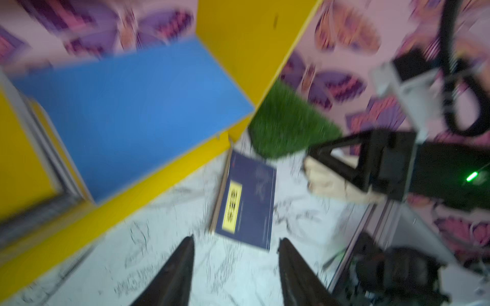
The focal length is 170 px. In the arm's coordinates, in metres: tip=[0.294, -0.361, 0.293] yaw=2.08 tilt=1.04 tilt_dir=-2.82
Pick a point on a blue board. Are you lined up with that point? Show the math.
Blue board: at (135, 107)
Where the gripper would land if it went straight down: (202, 253)
Offset right in the image ≈ -0.120 m
Offset up in the image ≈ 0.178 m
Image right, in the arm's axes = (cos(yaw), sin(yaw)) = (cos(2.08), sin(2.08)) = (-0.487, 0.873)
Image up, in the arm's axes = (-sin(yaw), cos(yaw)) = (-0.873, -0.487)
Move = offset right · image right + offset up · image up = -0.120 · (-0.487, 0.873) + 0.178 · (-0.873, -0.487) = (-0.097, -0.191) m
Goal = tip + move = (0.294, -0.361) + (-0.097, -0.191) = (0.197, -0.552) m
Length of the move = √((-0.097)² + (-0.191)²) = 0.214 m
Lined up (within 0.02 m)? 0.214 ≥ 0.02, so no
